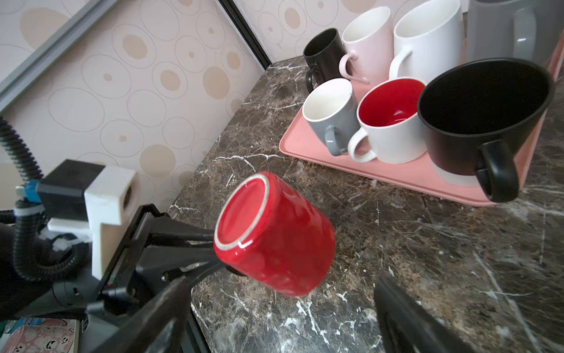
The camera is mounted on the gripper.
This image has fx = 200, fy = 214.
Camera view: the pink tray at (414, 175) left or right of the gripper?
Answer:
Should be right.
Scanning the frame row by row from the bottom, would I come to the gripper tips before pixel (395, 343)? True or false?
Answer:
False.
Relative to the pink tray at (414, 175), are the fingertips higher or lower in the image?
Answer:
The fingertips are lower in the image.
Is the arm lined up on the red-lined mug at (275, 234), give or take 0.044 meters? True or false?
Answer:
true
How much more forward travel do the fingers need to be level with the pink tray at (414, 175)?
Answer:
0.179 meters ahead.
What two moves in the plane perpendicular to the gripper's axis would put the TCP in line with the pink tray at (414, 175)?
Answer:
You'd move 0.186 meters to the right and 0.037 meters down.
